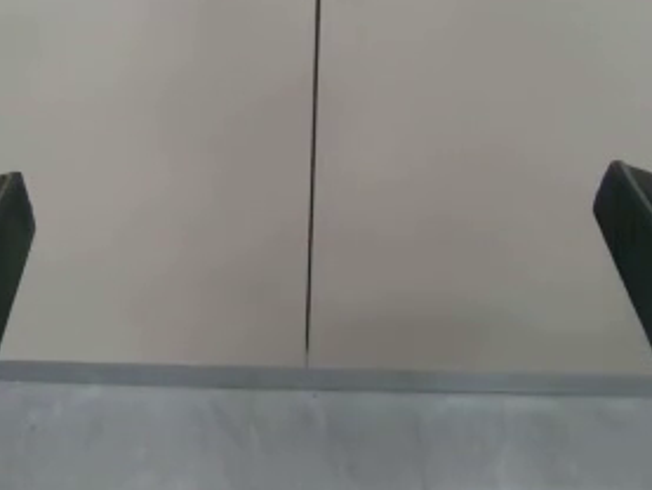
<question>The spot at column 116, row 354 or the spot at column 535, row 5: which one is farther away from the camera? Answer in JSON.</question>
<answer>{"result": "spot at column 116, row 354"}</answer>
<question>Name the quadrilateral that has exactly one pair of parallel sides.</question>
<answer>A trapezoid (or trapezium)</answer>
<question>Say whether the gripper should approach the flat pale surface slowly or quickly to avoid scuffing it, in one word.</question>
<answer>Slowly</answer>
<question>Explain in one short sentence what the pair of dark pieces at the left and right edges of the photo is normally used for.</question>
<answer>They are normally used to grasp and hold objects.</answer>
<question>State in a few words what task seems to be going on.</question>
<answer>Approaching flat panels with a gripper</answer>
